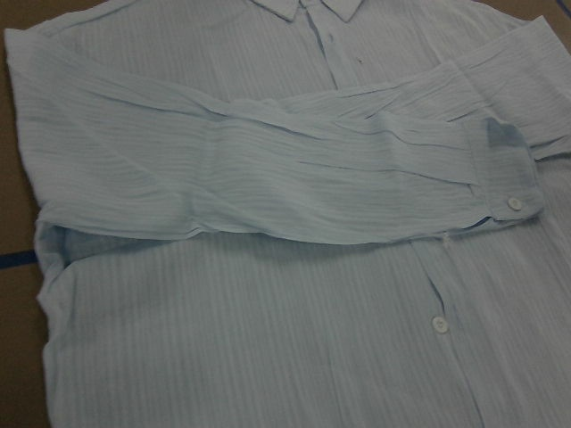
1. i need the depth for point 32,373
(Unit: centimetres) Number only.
24.5
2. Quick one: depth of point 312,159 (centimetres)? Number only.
35.3
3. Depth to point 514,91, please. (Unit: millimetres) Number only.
452
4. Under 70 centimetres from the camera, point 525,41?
yes
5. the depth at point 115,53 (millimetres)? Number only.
369
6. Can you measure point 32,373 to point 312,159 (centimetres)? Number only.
24.8
